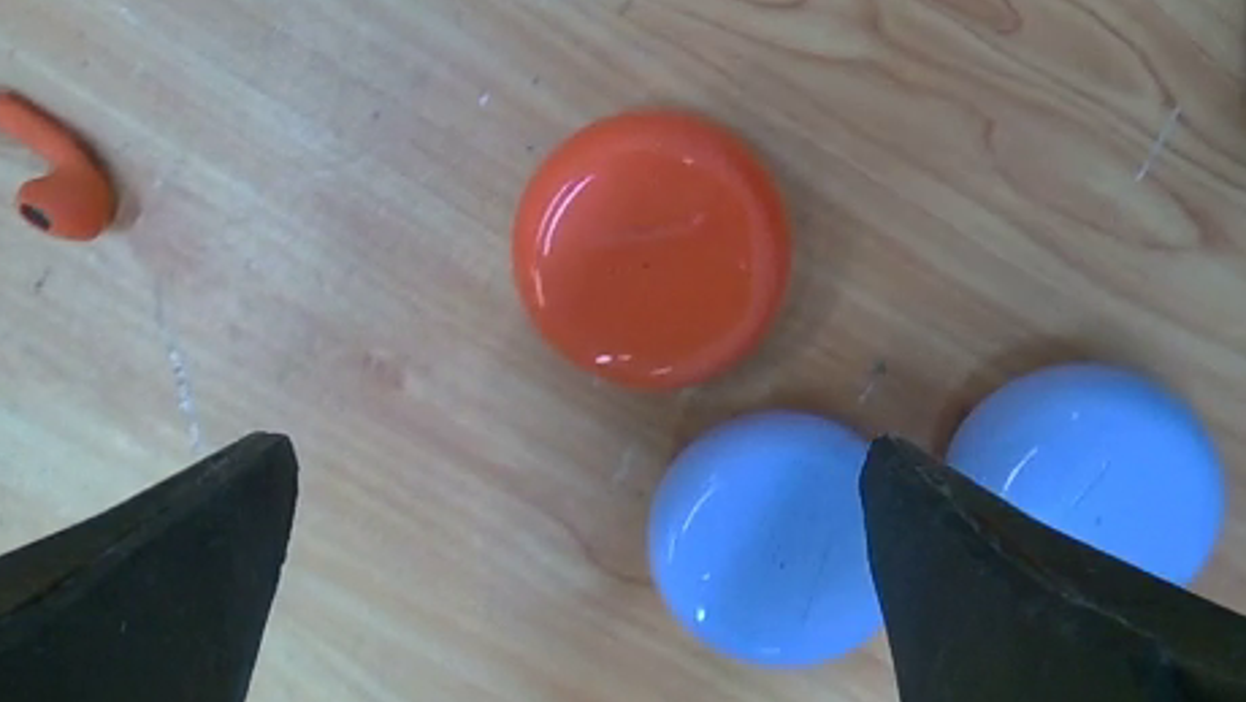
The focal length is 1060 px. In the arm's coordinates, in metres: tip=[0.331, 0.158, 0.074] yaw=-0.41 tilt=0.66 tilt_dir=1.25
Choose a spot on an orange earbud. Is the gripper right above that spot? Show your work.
Orange earbud: pixel (50, 177)
Where the gripper would land: (600, 388)
Error right in the image ≈ -0.103 m
Error up in the image ≈ 0.036 m
Image right, in the arm's axes = (cos(yaw), sin(yaw)) = (cos(-0.41), sin(-0.41)) = (0.917, -0.399)
Image up, in the arm's axes = (-sin(yaw), cos(yaw)) = (0.399, 0.917)
Move = error right × image right + error up × image up = -0.103 × (0.917, -0.399) + 0.036 × (0.399, 0.917) = (-0.080, 0.074) m
New position = tip + move = (0.331, 0.158) + (-0.080, 0.074) = (0.251, 0.232) m
Length of the move = √((-0.080)² + 0.074²) = 0.109 m
Lined up (within 0.02 m)? 0.109 ≥ 0.02, so no
